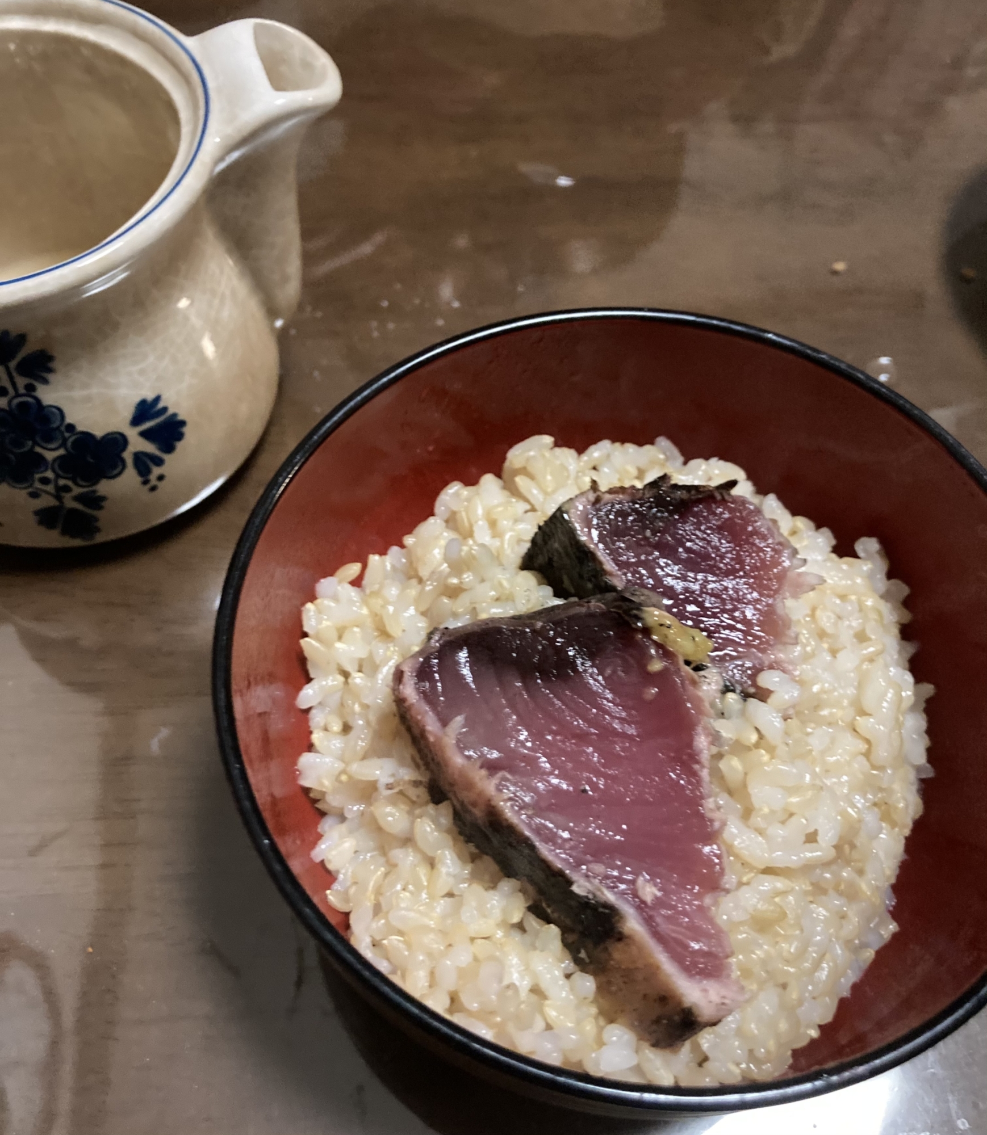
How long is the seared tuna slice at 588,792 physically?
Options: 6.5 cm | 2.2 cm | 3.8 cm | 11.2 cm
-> 6.5 cm
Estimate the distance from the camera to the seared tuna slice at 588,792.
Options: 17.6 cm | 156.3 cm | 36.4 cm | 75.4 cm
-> 17.6 cm
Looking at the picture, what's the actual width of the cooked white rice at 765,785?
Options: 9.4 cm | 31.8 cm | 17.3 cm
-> 9.4 cm
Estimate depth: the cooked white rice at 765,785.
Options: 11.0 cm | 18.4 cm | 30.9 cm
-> 18.4 cm
